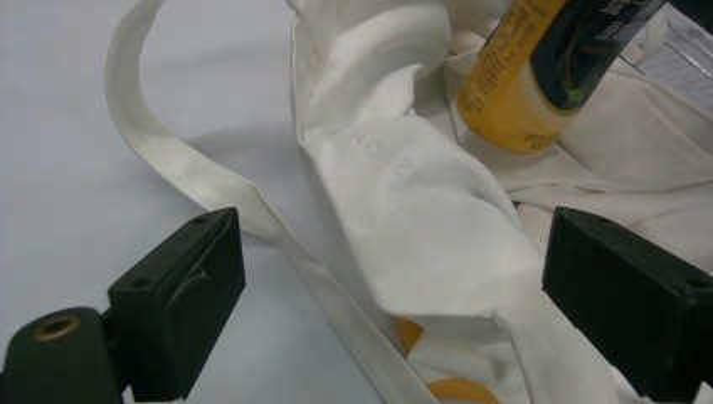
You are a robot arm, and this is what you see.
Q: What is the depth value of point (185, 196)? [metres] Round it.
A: 0.20 metres
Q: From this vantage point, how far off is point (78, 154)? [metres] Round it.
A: 0.20 metres
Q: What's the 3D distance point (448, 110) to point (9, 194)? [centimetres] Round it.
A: 27 centimetres
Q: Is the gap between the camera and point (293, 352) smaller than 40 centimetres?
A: yes
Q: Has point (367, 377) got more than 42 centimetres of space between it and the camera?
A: no
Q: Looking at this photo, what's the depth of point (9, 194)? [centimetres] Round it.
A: 19 centimetres
